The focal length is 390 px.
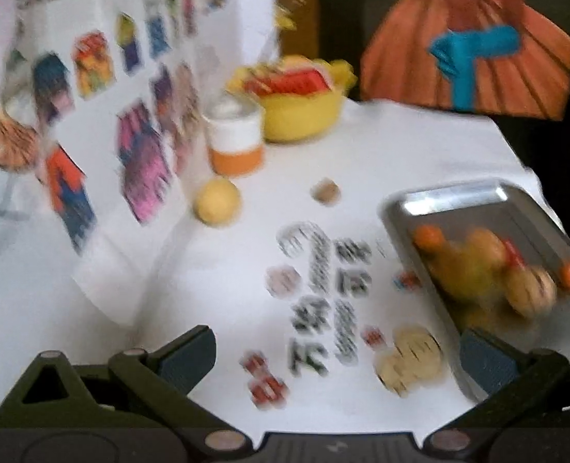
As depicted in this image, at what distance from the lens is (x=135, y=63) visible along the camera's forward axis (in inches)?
12.25

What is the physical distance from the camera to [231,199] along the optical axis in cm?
46.6

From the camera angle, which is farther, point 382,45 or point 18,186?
point 382,45

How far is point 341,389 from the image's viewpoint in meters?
0.300

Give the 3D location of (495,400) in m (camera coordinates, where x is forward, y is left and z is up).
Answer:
(0.067, -0.044, -0.037)

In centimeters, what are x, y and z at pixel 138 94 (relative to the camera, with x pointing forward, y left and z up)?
(32.6, 14.0, 12.7)

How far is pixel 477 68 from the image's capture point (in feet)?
2.787

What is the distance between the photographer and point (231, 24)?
24.16 inches

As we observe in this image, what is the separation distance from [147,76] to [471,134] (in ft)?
1.850

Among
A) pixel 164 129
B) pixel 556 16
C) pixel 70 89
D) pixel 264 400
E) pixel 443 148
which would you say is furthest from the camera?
pixel 556 16

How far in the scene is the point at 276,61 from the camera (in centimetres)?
72.1

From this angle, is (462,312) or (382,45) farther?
(382,45)

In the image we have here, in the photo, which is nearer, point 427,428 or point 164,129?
point 427,428

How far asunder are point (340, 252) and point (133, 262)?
0.734ft

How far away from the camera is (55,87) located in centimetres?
22.5

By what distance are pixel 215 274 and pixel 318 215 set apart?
153mm

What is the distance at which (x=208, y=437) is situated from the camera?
0.063m

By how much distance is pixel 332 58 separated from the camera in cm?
91.3

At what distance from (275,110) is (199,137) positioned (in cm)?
12.9

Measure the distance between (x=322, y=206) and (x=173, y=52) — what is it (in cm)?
27.0

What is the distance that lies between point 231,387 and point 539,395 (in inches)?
11.10

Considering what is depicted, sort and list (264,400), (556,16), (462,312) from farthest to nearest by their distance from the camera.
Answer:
1. (556,16)
2. (462,312)
3. (264,400)

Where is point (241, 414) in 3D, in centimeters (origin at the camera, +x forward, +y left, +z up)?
(28.9, 4.0, -14.9)
